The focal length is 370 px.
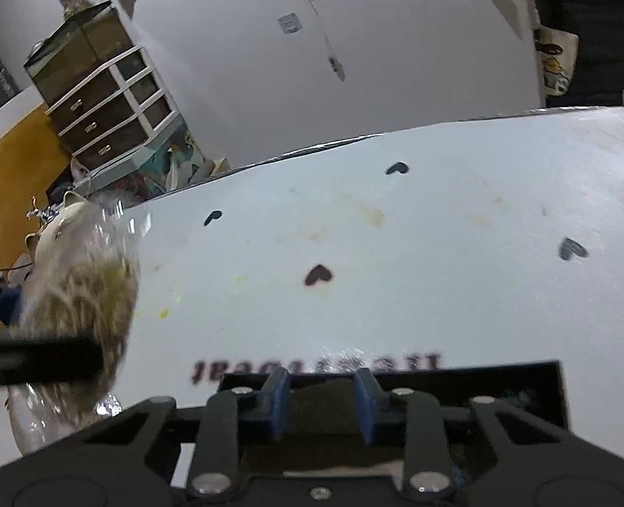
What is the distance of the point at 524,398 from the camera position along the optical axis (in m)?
0.156

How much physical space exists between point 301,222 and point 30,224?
47.68 inches

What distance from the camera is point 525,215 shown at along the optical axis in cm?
30.7

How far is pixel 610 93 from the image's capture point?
84.5cm

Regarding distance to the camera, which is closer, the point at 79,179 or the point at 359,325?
the point at 359,325

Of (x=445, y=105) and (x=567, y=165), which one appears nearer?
(x=567, y=165)

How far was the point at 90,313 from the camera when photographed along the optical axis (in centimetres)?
12.6

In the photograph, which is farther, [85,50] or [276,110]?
[276,110]

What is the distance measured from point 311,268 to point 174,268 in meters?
0.205

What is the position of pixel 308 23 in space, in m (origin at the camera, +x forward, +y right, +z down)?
(0.915, -0.015, -0.656)

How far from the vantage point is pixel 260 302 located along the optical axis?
1.177ft

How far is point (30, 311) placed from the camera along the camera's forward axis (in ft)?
0.396

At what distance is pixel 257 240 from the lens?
43.2 centimetres

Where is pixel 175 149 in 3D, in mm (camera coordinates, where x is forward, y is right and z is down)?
(1139, -450, -346)

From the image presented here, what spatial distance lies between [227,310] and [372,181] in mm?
220

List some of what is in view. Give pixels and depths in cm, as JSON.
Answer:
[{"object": "white heart-printed table", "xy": [416, 247], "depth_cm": 33.2}, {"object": "black box", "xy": [536, 387], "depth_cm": 15.4}]

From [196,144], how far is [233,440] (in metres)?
1.336

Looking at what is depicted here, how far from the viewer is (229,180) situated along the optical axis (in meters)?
0.578
